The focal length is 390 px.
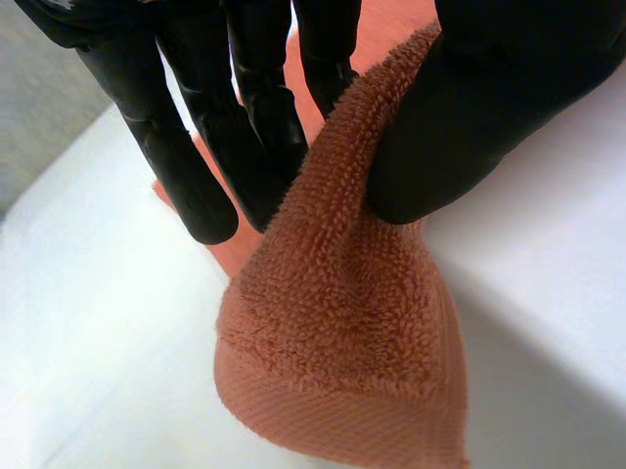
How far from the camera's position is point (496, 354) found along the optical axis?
0.18 m

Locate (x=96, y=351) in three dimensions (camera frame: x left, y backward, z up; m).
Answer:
(0.188, -0.328, -0.098)

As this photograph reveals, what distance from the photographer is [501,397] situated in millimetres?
174

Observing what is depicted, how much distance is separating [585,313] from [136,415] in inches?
11.30

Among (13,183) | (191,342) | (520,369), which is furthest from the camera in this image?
(13,183)

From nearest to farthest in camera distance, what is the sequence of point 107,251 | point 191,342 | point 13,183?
point 191,342, point 107,251, point 13,183

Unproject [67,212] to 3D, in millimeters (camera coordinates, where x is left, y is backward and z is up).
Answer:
(327, -504, 33)

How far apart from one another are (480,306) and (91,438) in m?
0.29

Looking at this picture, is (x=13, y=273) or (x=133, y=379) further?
(x=13, y=273)

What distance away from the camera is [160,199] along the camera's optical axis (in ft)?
1.30

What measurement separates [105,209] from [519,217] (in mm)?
436

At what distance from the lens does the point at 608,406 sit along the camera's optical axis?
0.16 m

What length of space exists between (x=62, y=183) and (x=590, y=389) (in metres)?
0.66

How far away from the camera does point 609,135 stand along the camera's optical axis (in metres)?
0.20

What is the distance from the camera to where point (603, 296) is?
173 millimetres

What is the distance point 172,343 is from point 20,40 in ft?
1.80

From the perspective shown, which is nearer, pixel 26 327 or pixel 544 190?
pixel 544 190

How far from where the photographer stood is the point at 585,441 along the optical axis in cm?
15.6

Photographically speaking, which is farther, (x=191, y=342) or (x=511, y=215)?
(x=191, y=342)

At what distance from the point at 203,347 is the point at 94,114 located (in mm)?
547

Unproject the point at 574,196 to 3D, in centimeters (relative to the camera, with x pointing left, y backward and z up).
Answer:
(-13.3, -19.5, 2.1)

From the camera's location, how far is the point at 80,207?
19.22 inches

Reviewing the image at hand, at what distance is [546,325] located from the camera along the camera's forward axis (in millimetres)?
178
